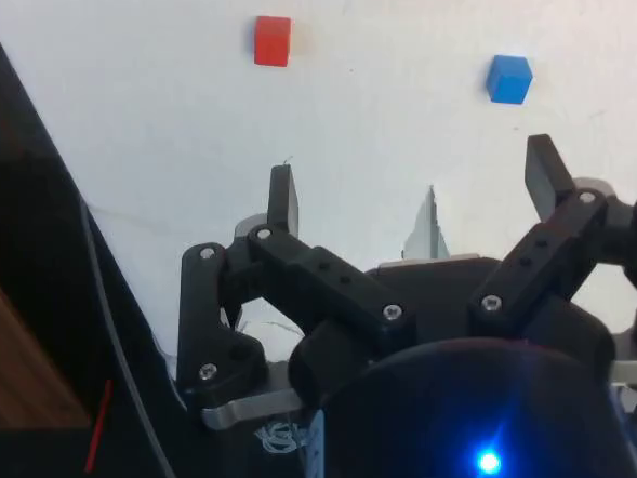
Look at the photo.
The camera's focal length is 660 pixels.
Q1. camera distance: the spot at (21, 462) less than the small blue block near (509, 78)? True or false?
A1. False.

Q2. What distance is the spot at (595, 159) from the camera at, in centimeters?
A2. Around 65.9 cm.

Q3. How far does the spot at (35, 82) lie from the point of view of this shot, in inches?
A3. I'd estimate 24.5 in.

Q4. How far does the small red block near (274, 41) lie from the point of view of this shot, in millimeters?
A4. 551 mm or so.

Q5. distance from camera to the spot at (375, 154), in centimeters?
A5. That's 66.5 cm.

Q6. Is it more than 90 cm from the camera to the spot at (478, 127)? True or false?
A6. False.

